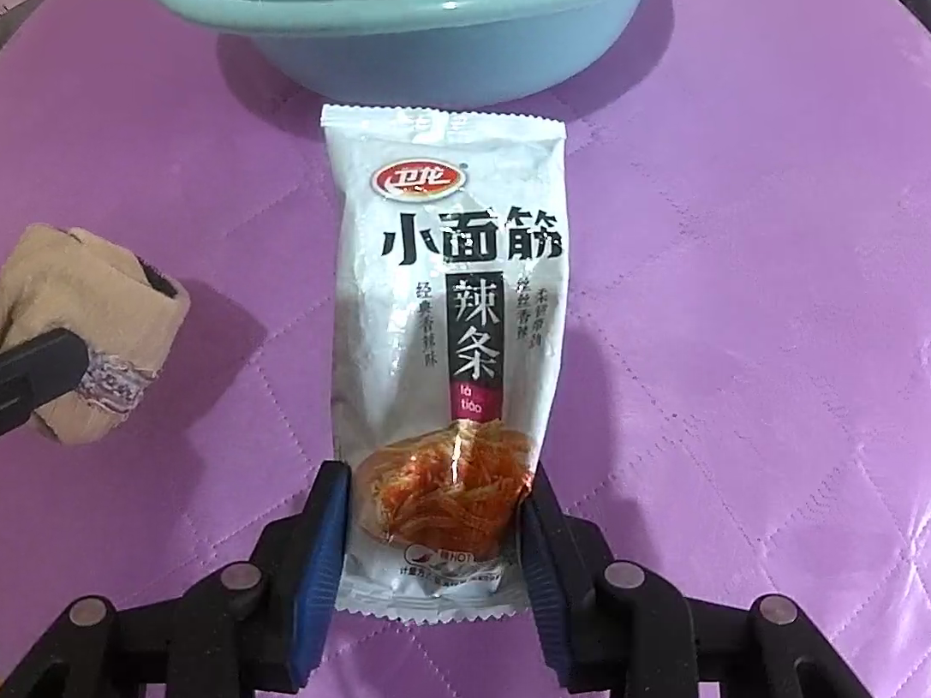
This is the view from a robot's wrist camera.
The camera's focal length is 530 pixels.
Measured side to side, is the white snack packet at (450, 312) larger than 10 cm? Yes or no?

No.

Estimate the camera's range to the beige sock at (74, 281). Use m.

That's 0.113 m.

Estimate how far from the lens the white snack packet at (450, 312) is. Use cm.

About 11.6 cm.

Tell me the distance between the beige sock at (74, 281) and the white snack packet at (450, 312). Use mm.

Straight line: 98 mm.

